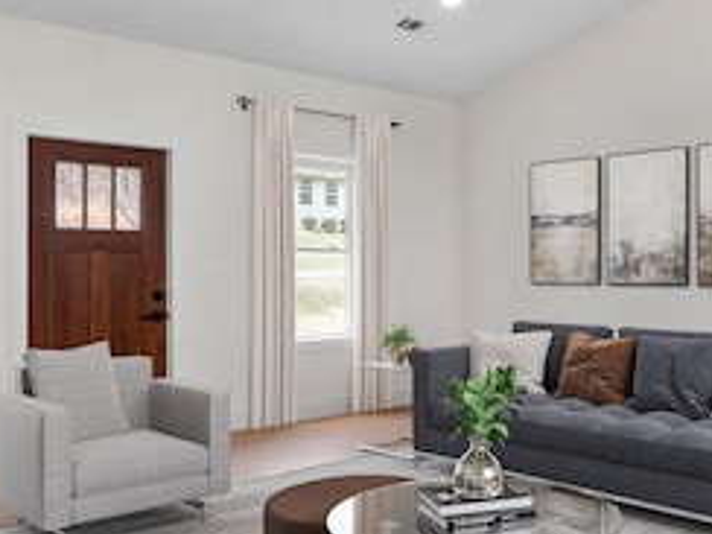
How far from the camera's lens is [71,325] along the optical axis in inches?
243

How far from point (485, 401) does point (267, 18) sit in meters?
3.89

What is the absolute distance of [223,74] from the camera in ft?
22.1

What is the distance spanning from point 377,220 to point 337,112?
0.96m

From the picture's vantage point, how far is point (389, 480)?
3.99 meters

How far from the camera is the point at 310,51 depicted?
22.1 feet

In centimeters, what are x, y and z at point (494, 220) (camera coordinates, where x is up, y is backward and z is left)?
(42, -782, -127)

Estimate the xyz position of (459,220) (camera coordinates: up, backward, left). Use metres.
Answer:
(0.44, -8.18, -1.00)

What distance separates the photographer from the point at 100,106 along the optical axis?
621 cm

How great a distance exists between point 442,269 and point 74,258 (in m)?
3.23

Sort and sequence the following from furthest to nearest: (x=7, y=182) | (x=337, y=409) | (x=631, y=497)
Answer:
(x=337, y=409) → (x=7, y=182) → (x=631, y=497)

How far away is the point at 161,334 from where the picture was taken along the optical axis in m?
6.54

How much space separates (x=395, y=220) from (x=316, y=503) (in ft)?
14.3

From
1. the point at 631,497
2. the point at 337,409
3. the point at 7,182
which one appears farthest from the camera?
the point at 337,409

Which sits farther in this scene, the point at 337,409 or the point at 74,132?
the point at 337,409

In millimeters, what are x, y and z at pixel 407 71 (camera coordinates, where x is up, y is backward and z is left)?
(1621, -7285, -453)

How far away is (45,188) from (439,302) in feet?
11.4

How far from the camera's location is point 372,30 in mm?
6526

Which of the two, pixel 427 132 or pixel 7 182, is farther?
pixel 427 132

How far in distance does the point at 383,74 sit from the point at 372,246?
1432mm

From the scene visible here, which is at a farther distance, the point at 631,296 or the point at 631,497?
the point at 631,296

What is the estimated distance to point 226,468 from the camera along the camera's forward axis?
15.1 feet

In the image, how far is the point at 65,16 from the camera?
5914mm
